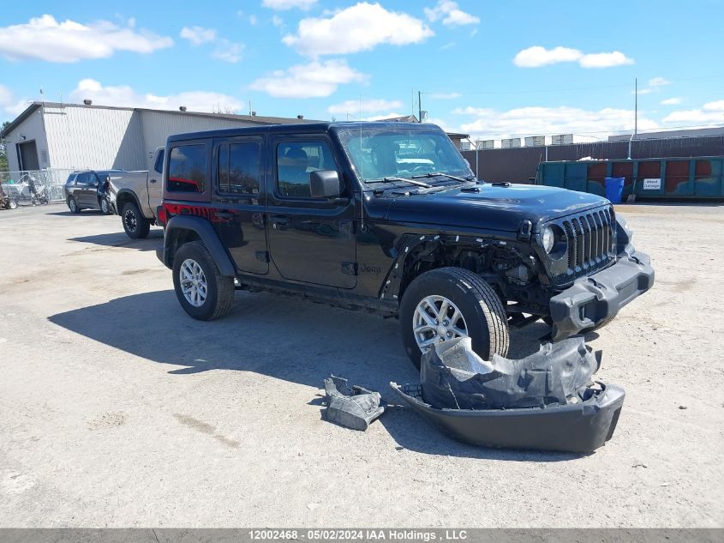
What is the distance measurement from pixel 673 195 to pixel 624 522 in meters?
21.0

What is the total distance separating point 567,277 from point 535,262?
37 cm

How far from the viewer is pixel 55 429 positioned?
4199mm

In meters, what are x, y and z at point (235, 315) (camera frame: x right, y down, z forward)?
(-1.51, 0.52, 6.99)

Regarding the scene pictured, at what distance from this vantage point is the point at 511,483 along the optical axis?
10.6 ft

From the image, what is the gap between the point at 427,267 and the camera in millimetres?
4953

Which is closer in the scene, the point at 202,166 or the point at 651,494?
the point at 651,494

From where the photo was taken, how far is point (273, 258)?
582 centimetres

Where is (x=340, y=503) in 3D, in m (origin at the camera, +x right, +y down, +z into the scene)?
(-0.11, 1.24, 3.12)

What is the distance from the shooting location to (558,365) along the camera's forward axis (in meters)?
3.57

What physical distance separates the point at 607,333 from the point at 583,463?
2.65m

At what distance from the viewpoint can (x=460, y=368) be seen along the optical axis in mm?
3801

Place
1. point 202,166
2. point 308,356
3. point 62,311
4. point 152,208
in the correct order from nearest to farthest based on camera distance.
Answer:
1. point 308,356
2. point 202,166
3. point 62,311
4. point 152,208

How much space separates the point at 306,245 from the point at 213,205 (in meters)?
1.48

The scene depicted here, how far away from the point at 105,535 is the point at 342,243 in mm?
2918

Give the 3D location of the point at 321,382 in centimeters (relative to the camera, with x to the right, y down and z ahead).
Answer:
(-33, 91, 483)

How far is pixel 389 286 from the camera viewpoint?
4898 mm

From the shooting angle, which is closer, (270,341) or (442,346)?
(442,346)

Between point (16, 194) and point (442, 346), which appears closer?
point (442, 346)

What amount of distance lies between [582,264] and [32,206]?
109 feet

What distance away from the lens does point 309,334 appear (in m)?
6.11

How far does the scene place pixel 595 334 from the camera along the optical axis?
18.7 feet

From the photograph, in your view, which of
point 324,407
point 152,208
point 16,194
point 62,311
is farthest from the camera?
point 16,194
